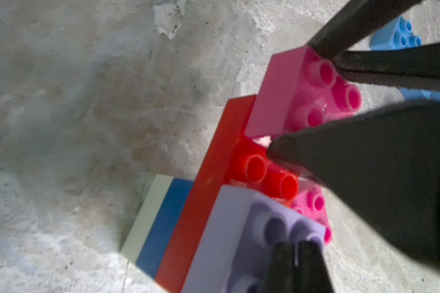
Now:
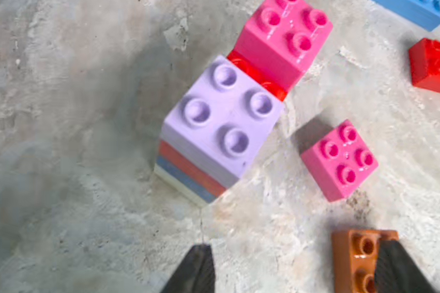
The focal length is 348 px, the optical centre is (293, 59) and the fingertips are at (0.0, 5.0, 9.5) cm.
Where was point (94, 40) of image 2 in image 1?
out of view
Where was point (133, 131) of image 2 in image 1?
[79, 125]
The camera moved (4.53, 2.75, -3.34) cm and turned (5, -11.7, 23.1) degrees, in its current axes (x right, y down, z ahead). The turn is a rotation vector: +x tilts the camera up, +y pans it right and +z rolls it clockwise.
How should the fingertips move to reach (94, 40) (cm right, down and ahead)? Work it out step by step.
In image 1: out of view, so can't triangulate
Depth ≈ 19.4 cm
Right of the camera = (x - centre x) × depth / focal length = (94 - 293) × 19.4 / 348 = -11.1 cm
Down from the camera = (y - centre y) × depth / focal length = (40 - 59) × 19.4 / 348 = -1.1 cm
From the fingertips = (right, down, depth) - fingertips = (-11.1, -1.1, 19.4) - (0.0, 5.0, 9.5) = (-11.1, -6.1, 9.9) cm
Would the fingertips close on that exact spot? no
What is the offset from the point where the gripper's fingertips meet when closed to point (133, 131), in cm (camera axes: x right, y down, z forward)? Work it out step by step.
In image 1: (79, 125)
Lens distortion: small
With the camera's turn undone = (79, 125) rotated by (-5, 11.7, -23.1) degrees = (206, 210)
Parallax in y = 210 - 131 = 79 px
Pixels from centre = 210 - 59 = 151 px
Depth = (focal length × move down - pixels from centre × move ahead) / parallax = (348 × 2.75 - 151 × (-3.34)) / 79 = (957 - (-504.34)) / 79 = 1461.34 / 79 = 18.5 cm
Right of the camera ≈ -8.5 cm
Down from the camera ≈ 3.6 cm
From the fingertips = (right, down, depth) - fingertips = (-8.5, 3.6, 18.5) - (0.0, 5.0, 9.5) = (-8.5, -1.4, 9.0) cm
Would the fingertips close on that exact spot? no
